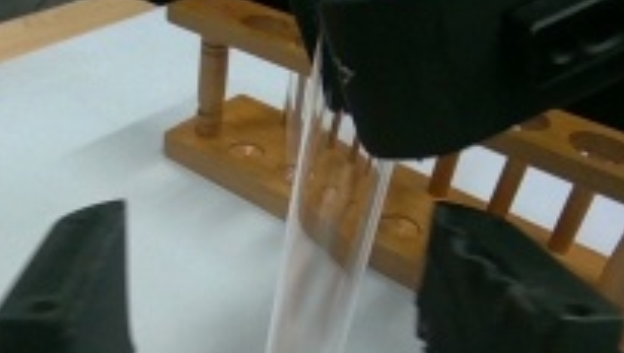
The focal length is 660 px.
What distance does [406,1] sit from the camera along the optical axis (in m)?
0.08

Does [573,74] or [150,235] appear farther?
[150,235]

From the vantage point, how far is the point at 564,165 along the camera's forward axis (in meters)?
0.25

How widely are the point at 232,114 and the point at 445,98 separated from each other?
0.994 ft

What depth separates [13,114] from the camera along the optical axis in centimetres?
37.5

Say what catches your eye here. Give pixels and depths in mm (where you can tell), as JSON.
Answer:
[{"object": "blue-capped tube", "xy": [318, 278]}, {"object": "wooden rack", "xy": [442, 178], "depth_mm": 337}]

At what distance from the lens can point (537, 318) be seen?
3.04 inches

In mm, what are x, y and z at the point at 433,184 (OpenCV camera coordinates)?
(59, 4, 339)

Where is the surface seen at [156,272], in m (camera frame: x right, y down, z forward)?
(-0.069, 0.042, 0.284)

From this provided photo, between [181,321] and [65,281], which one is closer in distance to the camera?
[65,281]

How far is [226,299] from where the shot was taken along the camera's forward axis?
277 millimetres

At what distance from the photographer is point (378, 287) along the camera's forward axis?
29.9cm

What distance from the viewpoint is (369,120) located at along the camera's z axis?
3.36 inches

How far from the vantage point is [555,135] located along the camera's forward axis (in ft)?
0.84

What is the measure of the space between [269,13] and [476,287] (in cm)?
25.1

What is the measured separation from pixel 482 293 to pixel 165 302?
20.3 cm

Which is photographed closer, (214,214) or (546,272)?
(546,272)

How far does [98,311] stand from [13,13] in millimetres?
2176
